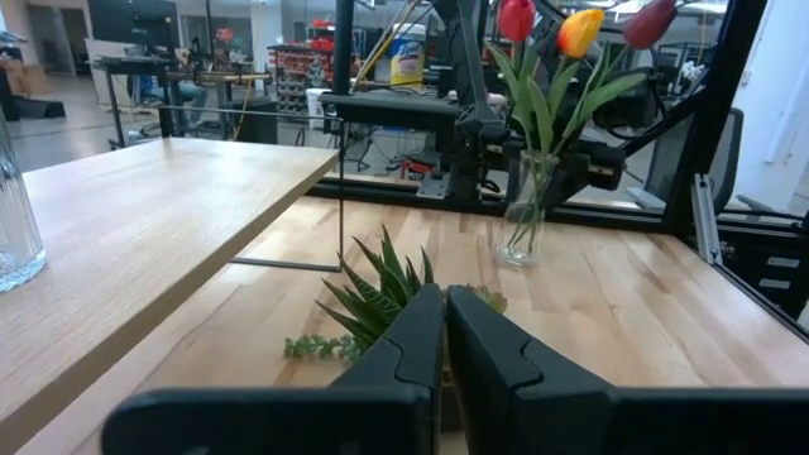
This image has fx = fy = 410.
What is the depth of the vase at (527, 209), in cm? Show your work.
Physical size ≈ 4.6 cm
Edges: (509, 206), (543, 213)
Size in the image = √((543 - 509)² + (213 - 206)²) = 35 px
Depth = focal length · physical size / size in the image = 410 · 4.6 / 35 = 53.9 cm
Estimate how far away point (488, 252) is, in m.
0.611
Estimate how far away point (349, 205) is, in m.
0.765
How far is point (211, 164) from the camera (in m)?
0.349
